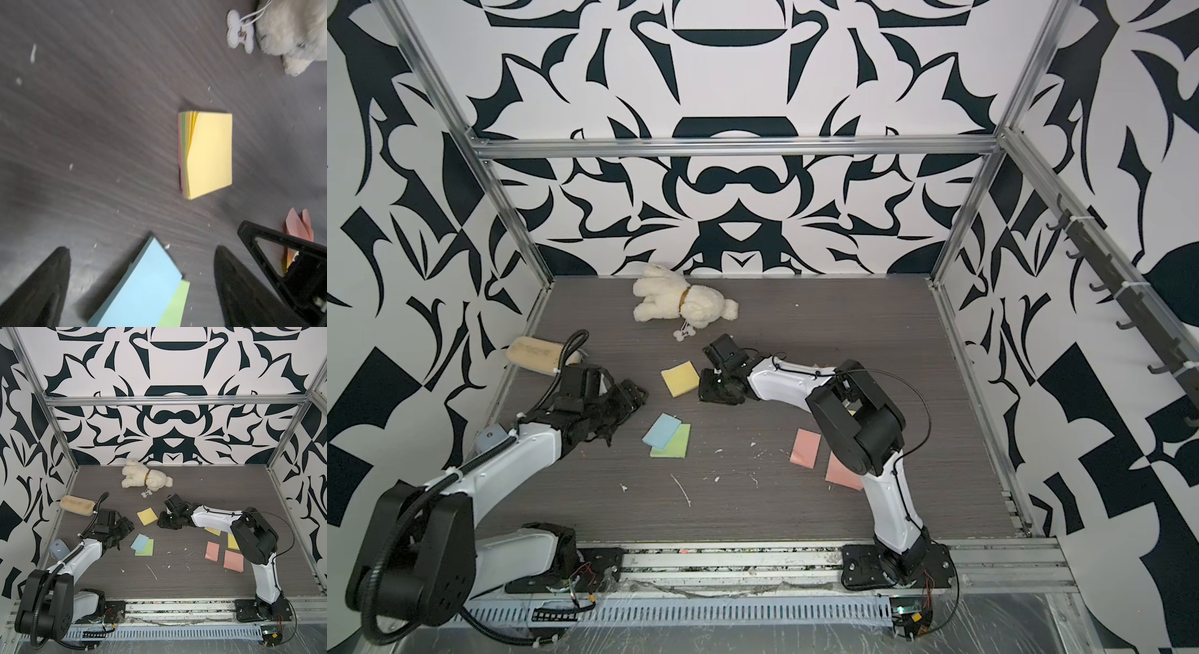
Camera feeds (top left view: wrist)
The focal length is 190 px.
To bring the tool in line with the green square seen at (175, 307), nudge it right.
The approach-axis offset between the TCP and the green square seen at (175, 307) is 3.1 cm.
